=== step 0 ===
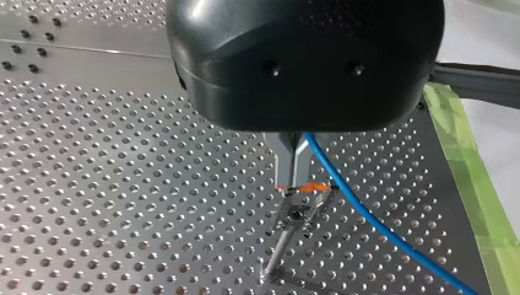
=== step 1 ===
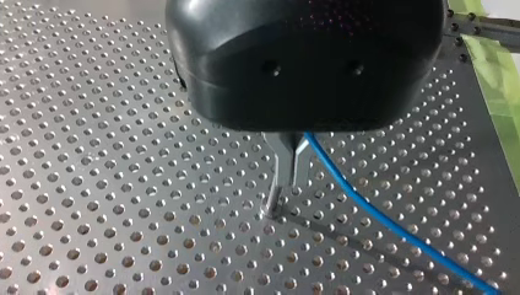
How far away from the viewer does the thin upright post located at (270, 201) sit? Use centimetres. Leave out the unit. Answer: 29.5
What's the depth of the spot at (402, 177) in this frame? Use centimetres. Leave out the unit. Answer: 34.3
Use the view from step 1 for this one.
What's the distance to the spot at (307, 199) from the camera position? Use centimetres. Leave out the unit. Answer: 32.0
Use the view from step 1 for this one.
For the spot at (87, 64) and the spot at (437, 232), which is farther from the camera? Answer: spot at (87, 64)
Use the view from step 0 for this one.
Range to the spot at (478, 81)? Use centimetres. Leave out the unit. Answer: 57.0
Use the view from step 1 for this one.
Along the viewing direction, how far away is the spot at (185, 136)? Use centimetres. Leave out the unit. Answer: 34.4
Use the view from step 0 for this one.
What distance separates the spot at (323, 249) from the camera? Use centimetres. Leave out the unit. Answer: 37.4
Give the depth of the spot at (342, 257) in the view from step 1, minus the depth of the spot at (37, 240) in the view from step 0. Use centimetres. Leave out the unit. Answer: -4.7
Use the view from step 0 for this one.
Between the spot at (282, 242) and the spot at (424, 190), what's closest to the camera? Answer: spot at (282, 242)
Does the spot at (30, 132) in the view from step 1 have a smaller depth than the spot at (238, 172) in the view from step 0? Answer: Yes
